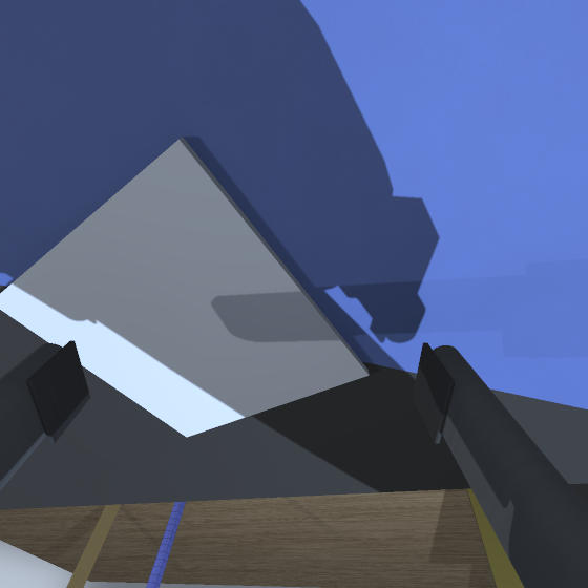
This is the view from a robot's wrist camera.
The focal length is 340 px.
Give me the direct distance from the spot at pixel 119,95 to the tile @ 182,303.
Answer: 6.2 cm.
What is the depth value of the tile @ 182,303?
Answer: 11.6 cm.
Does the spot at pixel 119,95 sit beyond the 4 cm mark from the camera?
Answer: Yes.
